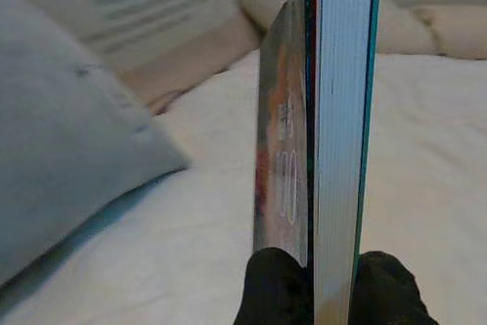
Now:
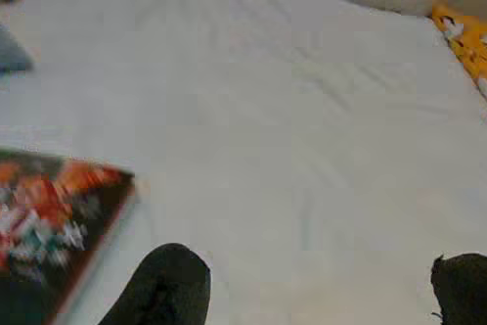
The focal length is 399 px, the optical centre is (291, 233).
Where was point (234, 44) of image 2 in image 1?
hidden
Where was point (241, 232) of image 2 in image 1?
hidden
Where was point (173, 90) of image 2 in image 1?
hidden
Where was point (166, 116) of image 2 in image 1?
hidden
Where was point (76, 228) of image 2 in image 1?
hidden
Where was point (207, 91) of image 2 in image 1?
hidden
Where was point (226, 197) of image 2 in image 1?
hidden
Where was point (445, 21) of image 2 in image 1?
out of view
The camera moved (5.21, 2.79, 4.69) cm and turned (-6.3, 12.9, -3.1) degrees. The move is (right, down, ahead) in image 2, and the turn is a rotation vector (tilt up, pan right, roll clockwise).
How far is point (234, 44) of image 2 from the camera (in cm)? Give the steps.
Match in image 1: hidden, so can't triangulate
Estimated depth ~ 60.3 cm
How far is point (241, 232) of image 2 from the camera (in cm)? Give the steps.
Match in image 1: hidden, so can't triangulate
Estimated depth ~ 31.8 cm
